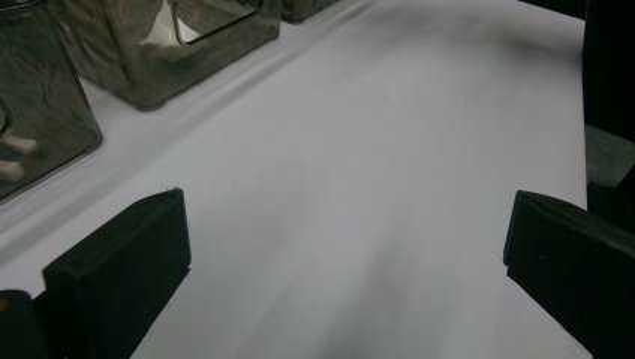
Q: Give me the depth of the spot at pixel (x=80, y=229).
A: 14.8cm
Q: How much distance separates the camera from the spot at pixel (x=310, y=331)?
A: 13.3cm
Q: Compute the depth of the spot at pixel (x=195, y=213) in camera coordinates.
A: 16.3cm
Q: Depth reading at the spot at pixel (x=421, y=275)?
A: 15.6cm
Q: Quick one: the spot at pixel (x=53, y=299) or the spot at pixel (x=581, y=36), which is farther out from the camera?
A: the spot at pixel (x=581, y=36)
Q: Range to the spot at pixel (x=590, y=235)?
A: 6.3cm
